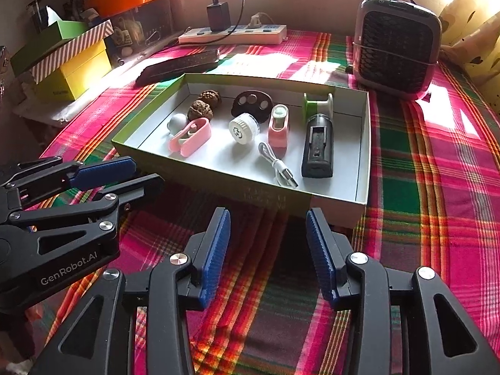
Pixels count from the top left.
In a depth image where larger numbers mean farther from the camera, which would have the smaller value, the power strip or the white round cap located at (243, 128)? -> The white round cap.
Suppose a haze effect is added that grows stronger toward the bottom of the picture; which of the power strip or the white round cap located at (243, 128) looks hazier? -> The white round cap.
